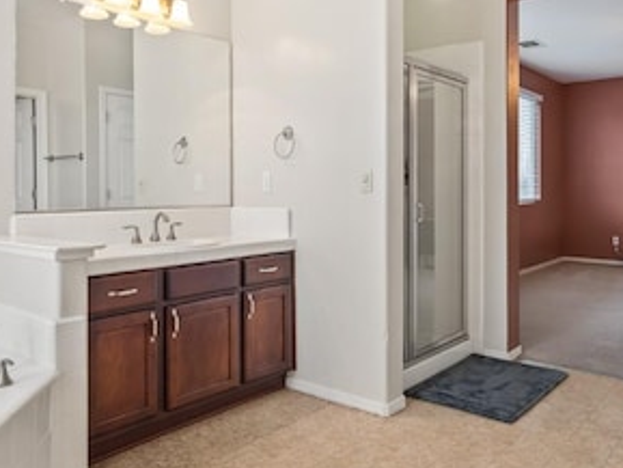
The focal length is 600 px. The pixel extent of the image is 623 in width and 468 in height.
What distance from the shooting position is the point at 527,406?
10.1ft

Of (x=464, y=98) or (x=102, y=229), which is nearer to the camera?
(x=102, y=229)

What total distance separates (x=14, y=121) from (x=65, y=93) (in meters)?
0.30

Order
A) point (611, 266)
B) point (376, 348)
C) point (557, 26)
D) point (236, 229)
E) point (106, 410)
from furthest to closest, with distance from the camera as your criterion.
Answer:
point (611, 266), point (557, 26), point (236, 229), point (376, 348), point (106, 410)

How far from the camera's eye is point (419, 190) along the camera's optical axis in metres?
3.57

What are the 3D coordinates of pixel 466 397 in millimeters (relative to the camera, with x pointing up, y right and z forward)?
(-844, 819, 3233)

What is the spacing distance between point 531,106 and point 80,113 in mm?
6386

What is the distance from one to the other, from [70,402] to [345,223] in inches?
59.0

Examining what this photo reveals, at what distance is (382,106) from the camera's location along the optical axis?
2875mm

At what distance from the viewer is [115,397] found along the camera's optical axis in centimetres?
257

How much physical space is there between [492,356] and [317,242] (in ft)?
4.98

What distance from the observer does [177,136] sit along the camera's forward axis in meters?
3.34

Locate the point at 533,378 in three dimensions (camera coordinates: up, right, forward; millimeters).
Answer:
(-812, 1277, 3509)

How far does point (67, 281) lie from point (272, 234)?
142 cm

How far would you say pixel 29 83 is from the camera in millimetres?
2704

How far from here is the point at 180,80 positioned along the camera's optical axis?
10.9ft

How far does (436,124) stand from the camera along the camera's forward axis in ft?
12.1

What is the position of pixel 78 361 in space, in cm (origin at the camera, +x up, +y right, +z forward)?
(-44, -83, 224)

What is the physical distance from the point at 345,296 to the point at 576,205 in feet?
21.5

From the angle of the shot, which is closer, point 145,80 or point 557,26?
point 145,80

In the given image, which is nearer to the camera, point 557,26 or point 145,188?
point 145,188

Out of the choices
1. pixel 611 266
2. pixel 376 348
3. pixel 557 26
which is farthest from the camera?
pixel 611 266

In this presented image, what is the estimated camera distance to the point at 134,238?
10.3 feet
